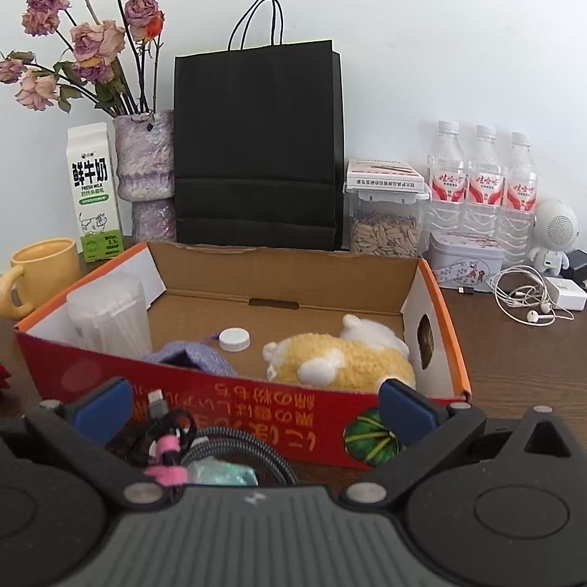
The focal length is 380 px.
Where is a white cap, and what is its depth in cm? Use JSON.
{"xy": [231, 338], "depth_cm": 36.2}
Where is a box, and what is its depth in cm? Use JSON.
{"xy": [92, 166], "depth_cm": 55.4}
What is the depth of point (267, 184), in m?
0.529
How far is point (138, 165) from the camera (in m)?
0.569
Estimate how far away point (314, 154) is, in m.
0.487
